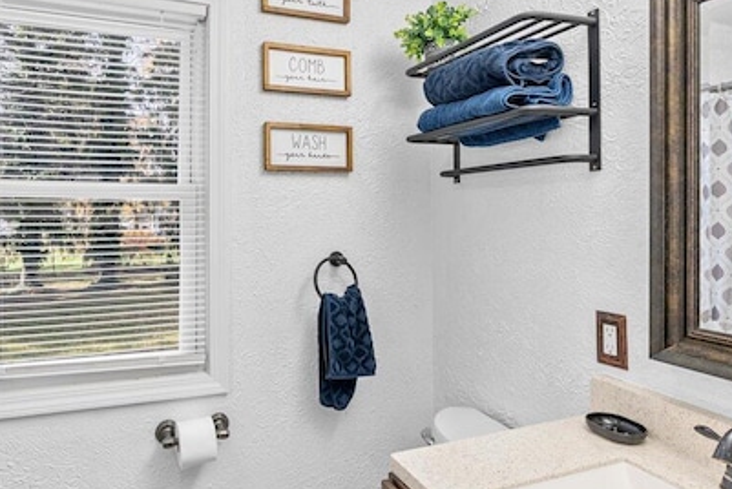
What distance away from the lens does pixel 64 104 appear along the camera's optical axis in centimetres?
157

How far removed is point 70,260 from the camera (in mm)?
1603

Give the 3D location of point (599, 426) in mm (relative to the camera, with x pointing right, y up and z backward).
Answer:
(506, -395, -1308)

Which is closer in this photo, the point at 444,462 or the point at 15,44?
the point at 444,462

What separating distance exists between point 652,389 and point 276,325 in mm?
1054

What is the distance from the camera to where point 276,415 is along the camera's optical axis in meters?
1.85

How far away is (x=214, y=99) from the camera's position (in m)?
1.69

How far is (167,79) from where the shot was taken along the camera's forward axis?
1.71 meters

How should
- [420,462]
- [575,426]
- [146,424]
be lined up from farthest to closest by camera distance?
[146,424] → [575,426] → [420,462]

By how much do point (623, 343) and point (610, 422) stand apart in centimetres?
19

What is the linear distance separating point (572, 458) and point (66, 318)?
1385 mm

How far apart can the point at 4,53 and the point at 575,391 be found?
5.98ft

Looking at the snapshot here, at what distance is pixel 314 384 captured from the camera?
75.2 inches

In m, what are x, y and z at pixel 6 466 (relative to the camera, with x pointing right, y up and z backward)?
(-1.00, -0.61, -1.50)

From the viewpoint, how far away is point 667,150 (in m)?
1.25

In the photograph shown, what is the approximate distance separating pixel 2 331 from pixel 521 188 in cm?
155

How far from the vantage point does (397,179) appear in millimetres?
2010

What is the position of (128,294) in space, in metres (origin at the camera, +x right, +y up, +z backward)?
(-0.74, -0.16, -1.69)

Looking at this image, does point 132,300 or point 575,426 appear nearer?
point 575,426

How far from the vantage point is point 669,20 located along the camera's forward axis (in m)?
1.24

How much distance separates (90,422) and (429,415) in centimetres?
116

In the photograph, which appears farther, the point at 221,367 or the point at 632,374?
the point at 221,367

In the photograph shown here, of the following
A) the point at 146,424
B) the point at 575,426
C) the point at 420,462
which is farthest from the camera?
the point at 146,424
